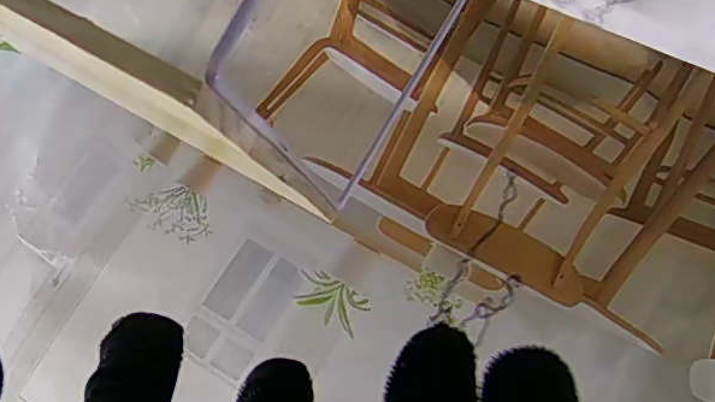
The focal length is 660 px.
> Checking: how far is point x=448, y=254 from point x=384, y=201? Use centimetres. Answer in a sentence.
The distance separating point x=448, y=254 and point x=384, y=201 is roughly 9.2cm.
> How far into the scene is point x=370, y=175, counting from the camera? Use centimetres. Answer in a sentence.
In this image, the depth of point x=370, y=175 is roughly 80.2cm.
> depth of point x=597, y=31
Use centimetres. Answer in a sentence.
The z-distance from the camera to point x=597, y=31 is 80.3cm.
